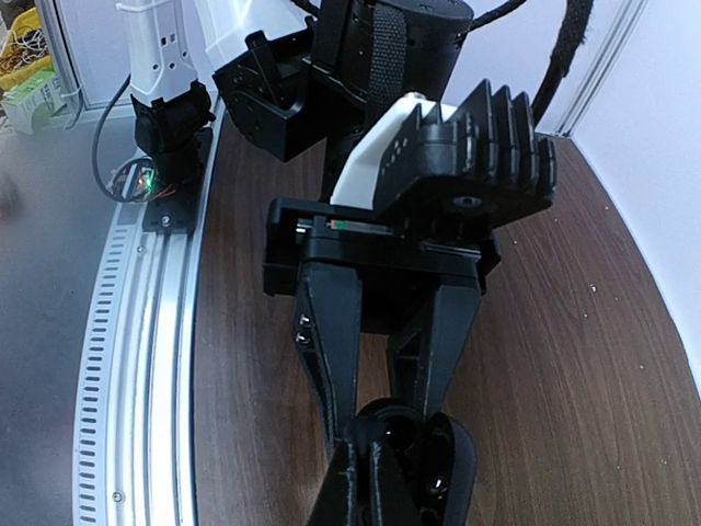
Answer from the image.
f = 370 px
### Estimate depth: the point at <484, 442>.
33.3 cm

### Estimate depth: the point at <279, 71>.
19.3 cm

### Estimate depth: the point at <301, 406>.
33.3 cm

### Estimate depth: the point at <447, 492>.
9.8 cm

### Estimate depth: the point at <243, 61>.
19.3 cm

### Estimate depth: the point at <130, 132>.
50.6 cm

